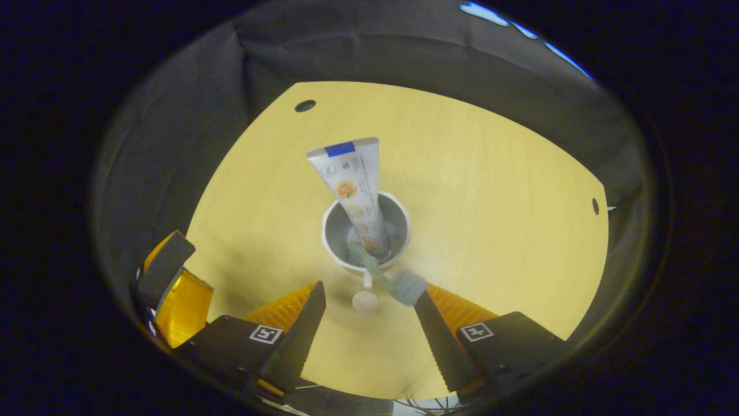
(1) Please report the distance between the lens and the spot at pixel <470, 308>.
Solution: 9 cm
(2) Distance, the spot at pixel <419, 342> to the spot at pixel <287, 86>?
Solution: 90 cm
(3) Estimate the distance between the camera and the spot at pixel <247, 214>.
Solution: 28 cm
